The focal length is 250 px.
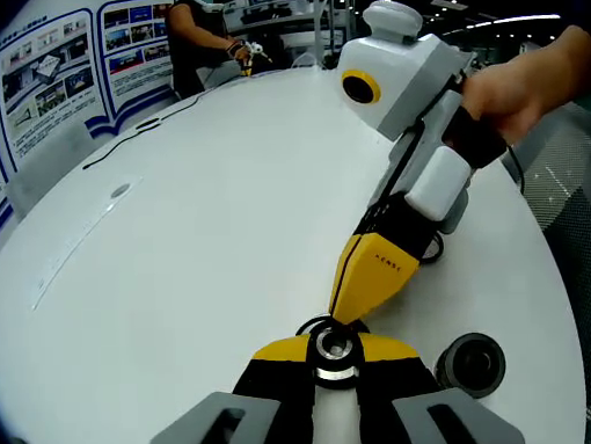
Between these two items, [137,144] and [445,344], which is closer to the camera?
[445,344]

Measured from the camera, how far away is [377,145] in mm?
335

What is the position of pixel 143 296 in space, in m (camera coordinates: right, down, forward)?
(-0.136, 0.063, 0.179)

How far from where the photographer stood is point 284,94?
69.5cm

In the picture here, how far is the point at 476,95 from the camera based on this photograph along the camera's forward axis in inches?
3.86

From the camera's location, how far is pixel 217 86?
1.190 m

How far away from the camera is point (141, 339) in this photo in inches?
5.81

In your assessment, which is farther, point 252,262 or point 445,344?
point 252,262

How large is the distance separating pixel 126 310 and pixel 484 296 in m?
0.291

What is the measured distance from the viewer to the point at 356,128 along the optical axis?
39.9 centimetres

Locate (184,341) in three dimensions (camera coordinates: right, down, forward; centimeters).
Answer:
(-8.0, 8.2, 14.6)

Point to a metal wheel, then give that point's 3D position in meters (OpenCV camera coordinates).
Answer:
(332, 348), at (0.018, 0.069, 0.121)

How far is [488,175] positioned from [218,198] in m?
0.349

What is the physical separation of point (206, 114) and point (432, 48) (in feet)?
2.219

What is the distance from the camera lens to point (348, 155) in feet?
1.036

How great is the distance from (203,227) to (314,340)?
168 millimetres

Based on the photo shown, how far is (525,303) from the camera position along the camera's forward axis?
118 mm

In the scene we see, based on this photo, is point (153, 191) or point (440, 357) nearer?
point (440, 357)
